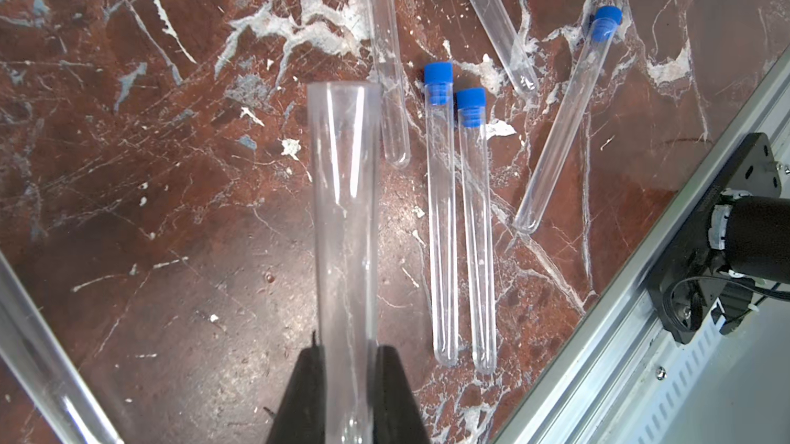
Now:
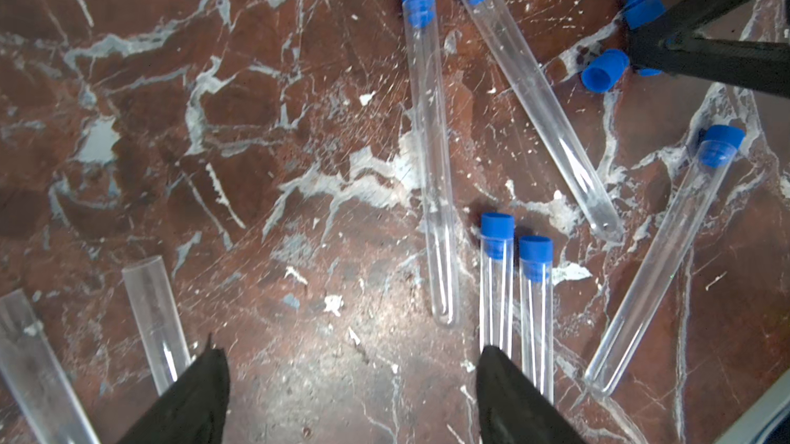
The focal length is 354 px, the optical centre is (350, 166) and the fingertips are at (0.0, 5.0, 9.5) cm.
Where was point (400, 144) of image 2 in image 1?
out of view
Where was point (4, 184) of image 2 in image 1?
out of view
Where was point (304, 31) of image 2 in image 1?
out of view
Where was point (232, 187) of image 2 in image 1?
[179, 18]
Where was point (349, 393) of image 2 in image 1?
[310, 238]
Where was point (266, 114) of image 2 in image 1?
out of view
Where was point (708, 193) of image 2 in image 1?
[597, 67]
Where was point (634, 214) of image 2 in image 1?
[546, 81]
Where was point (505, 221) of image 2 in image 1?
[445, 66]
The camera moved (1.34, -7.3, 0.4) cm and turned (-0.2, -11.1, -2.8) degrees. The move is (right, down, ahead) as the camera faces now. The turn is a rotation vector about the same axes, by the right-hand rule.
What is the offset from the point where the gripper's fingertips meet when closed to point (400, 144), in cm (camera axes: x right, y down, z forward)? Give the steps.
Same point in image 1: out of view, so can't triangulate
Estimated depth ≈ 17.6 cm
Right of the camera = (x - centre x) · depth / focal length = (400 - 350) · 17.6 / 354 = 2.5 cm
Down from the camera = (y - centre y) · depth / focal length = (144 - 166) · 17.6 / 354 = -1.1 cm
Offset = (right, down, depth) - fingertips = (2.5, -1.1, 17.6) - (0.0, 5.0, 9.5) = (2.5, -6.1, 8.1) cm
Between the fingers? no
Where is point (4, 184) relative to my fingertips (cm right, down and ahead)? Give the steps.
Same point in image 1: out of view, so can't triangulate
Estimated depth ≈ 14.4 cm
Right of the camera = (x - centre x) · depth / focal length = (4 - 350) · 14.4 / 354 = -14.1 cm
Down from the camera = (y - centre y) · depth / focal length = (184 - 166) · 14.4 / 354 = 0.7 cm
Offset = (right, down, depth) - fingertips = (-14.1, 0.7, 14.4) - (0.0, 5.0, 9.5) = (-14.1, -4.3, 4.9) cm
Between the fingers? no
